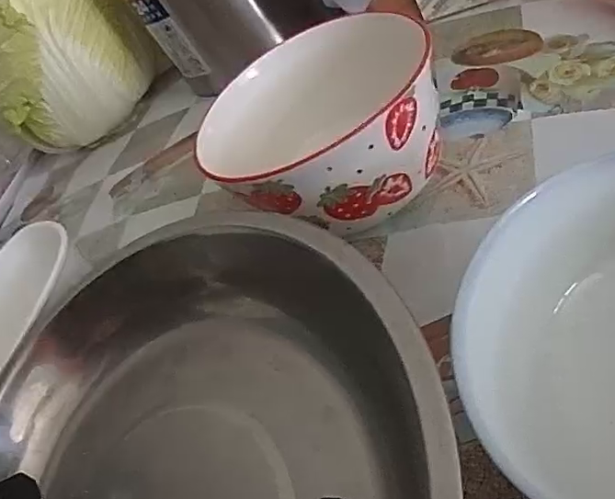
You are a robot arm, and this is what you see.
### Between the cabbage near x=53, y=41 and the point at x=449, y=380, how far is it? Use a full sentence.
A string stretched from the point at x=449, y=380 to the cabbage near x=53, y=41 would measure 41.4 centimetres.

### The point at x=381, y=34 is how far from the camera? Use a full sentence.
The z-distance from the camera to the point at x=381, y=34 is 25.8 centimetres.

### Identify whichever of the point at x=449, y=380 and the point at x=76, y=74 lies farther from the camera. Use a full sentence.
Looking at the point at x=449, y=380 and the point at x=76, y=74, the one further back is the point at x=76, y=74.

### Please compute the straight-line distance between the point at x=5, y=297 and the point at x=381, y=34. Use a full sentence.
In the real scene, the point at x=5, y=297 and the point at x=381, y=34 are separated by 27.1 centimetres, point to point.

